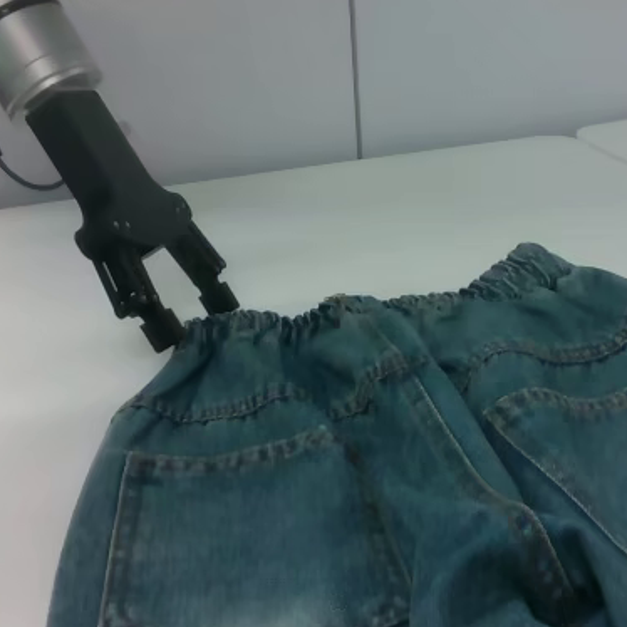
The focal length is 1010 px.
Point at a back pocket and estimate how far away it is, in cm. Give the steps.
Location: (255, 567)
Edge pixels: (106, 578), (389, 540)
Size in pixels = sqrt((389 - 106)**2 + (578 - 540)**2) = 286 px
True size ~ 10.7 cm
Depth = focal length * true size / size in pixels = 1010 * 10.7 / 286 = 37.8 cm
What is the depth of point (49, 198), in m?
0.84
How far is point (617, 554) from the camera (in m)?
0.37
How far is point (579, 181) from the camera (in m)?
0.79
